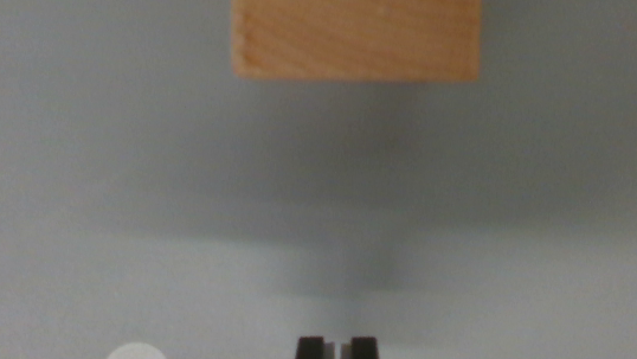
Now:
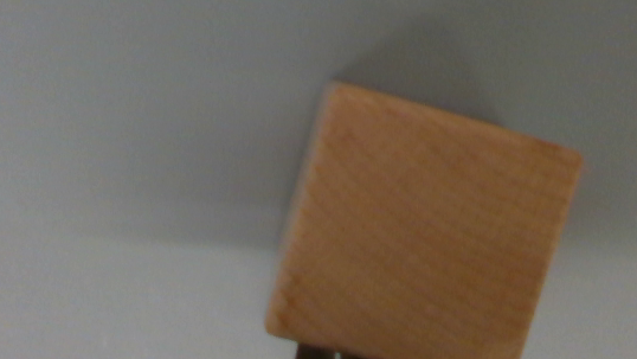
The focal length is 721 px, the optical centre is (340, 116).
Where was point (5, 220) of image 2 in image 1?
out of view
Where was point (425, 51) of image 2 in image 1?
out of view
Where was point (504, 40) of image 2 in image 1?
out of view
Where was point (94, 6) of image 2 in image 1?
out of view
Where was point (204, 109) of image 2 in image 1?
out of view
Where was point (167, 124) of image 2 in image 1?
out of view
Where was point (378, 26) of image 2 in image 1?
out of view
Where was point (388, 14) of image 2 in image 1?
out of view
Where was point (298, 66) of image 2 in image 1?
out of view
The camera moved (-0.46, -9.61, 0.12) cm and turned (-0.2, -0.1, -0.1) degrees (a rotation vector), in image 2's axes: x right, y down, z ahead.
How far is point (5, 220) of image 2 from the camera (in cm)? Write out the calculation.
In image 1: out of view, so can't triangulate
Estimated depth ≈ 15.8 cm
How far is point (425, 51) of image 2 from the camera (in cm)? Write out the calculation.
In image 1: out of view, so can't triangulate
Estimated depth ≈ 16.0 cm
